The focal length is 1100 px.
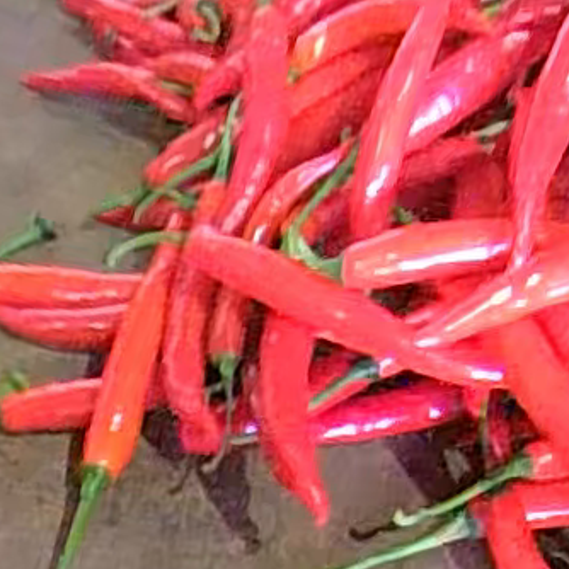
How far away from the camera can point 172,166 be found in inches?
20.18

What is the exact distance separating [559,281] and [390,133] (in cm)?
9.2

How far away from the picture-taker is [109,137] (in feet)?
2.019

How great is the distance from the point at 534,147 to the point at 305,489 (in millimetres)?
145

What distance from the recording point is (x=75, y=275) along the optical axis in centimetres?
50.7

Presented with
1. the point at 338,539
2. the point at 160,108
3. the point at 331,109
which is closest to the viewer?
the point at 338,539

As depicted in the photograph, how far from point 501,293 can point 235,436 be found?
0.118 m

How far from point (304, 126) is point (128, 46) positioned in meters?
0.190

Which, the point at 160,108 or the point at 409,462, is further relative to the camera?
the point at 160,108

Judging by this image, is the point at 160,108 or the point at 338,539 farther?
the point at 160,108

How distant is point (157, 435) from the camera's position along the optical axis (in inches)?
18.44

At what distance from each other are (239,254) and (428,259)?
3.09 inches

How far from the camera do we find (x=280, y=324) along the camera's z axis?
0.414 meters

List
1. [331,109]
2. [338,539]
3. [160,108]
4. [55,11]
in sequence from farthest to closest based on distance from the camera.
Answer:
[55,11] > [160,108] > [331,109] > [338,539]

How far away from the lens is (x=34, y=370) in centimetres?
49.0

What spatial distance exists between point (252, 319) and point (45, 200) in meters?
0.169

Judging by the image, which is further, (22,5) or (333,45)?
(22,5)

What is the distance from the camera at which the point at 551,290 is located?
0.379 metres

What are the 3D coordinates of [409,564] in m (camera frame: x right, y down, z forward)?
(0.048, 0.109, 0.417)

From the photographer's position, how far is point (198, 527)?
0.432m

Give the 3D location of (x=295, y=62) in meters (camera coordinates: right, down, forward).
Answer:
(0.005, -0.096, 0.485)

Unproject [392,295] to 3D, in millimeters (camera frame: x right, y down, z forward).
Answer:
(40, 4, 405)

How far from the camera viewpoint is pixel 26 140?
615 millimetres
